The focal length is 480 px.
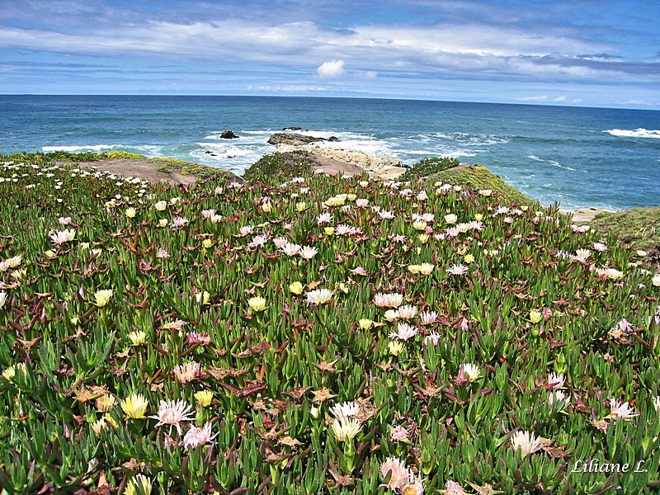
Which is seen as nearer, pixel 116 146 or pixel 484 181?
pixel 484 181

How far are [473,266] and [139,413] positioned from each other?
2213 millimetres

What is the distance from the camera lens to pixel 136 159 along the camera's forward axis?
15.2 m

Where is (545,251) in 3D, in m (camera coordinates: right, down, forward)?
(1.55, 0.03, 3.45)

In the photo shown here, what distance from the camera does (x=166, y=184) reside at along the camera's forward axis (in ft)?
21.2

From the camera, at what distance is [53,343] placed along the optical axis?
83.7 inches

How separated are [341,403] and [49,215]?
4357mm

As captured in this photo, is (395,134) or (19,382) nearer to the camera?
(19,382)

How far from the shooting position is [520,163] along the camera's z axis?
141 ft

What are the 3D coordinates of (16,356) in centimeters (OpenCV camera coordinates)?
(-133, 46, 204)

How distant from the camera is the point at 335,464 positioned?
1.51 metres

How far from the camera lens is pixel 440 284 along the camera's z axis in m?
2.83

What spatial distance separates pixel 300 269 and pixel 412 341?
1.04m

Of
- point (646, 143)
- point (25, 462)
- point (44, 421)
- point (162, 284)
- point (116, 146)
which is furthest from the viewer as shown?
point (646, 143)

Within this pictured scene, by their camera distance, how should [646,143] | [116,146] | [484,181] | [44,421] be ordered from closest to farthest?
[44,421]
[484,181]
[116,146]
[646,143]

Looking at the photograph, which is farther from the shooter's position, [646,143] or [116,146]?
[646,143]

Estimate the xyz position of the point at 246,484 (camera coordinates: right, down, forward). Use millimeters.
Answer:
(-239, 677, 1371)

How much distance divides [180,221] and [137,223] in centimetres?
60

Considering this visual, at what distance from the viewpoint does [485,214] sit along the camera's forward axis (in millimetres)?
4441

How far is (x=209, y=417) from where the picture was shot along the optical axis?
170cm

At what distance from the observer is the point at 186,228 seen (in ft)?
12.4

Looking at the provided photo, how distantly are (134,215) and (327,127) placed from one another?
77998mm

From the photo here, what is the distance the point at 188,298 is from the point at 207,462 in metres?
1.11
